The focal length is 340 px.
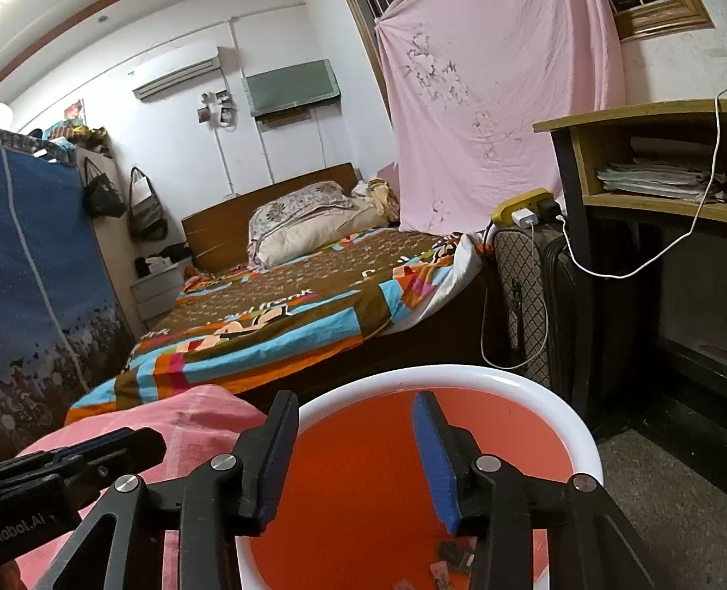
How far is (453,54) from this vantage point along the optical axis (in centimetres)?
103.0

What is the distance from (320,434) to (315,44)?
3048 millimetres

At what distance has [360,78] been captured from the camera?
6.170 feet

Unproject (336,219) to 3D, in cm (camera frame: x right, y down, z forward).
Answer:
(-16.4, -46.8, 203.4)

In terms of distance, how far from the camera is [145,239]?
2.177 meters

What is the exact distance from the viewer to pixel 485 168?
115.3 cm

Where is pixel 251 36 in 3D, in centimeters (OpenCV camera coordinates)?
(-91.8, -223.2, 210.4)

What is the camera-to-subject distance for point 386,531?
0.306 m

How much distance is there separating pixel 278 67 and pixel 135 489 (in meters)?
2.996

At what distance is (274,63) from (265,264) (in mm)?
1799

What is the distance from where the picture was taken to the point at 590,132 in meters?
0.406

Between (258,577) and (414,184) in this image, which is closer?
(258,577)

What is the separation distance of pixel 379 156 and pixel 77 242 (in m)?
1.941

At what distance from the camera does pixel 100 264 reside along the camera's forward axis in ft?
4.946

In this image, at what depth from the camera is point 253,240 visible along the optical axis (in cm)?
205.6

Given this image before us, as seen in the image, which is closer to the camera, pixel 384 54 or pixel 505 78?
pixel 505 78

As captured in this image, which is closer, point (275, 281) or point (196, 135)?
point (275, 281)

